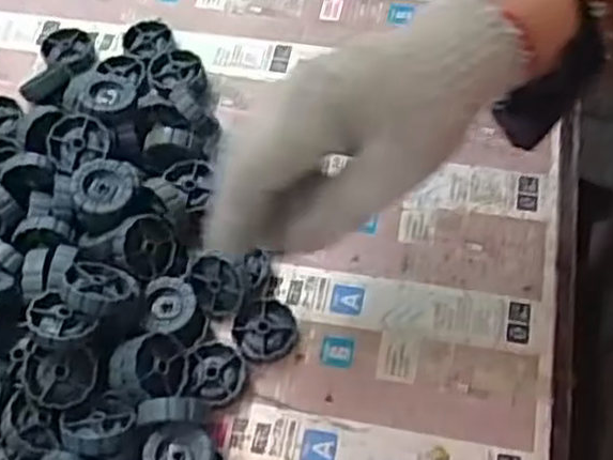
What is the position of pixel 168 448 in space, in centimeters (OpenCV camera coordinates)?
(-7.6, 12.0, 44.1)

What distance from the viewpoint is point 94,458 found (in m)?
0.427

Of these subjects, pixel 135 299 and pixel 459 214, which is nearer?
pixel 135 299

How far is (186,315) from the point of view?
1.588ft

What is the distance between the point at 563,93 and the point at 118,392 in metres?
0.301

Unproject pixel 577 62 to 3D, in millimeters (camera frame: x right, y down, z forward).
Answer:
(144, -89, 425)

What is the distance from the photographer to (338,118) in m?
0.366

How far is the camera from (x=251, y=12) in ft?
2.061

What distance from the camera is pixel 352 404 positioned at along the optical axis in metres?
0.471

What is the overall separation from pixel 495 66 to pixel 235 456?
25.7 centimetres

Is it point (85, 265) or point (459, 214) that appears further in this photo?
point (459, 214)

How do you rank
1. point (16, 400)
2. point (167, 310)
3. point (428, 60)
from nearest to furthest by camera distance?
point (428, 60)
point (16, 400)
point (167, 310)

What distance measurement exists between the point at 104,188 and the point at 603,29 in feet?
0.988

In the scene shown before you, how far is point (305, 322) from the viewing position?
501 millimetres

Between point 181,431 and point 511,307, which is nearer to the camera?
point 181,431

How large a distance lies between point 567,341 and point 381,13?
0.950 ft

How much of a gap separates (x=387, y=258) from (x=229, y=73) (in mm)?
194

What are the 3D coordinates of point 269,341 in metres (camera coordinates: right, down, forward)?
(-0.023, 0.067, 0.482)

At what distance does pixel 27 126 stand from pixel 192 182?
121mm

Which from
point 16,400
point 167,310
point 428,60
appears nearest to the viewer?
point 428,60

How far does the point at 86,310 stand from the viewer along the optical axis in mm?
446

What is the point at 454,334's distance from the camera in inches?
19.24

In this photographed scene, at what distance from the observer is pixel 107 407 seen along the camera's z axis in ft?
1.500
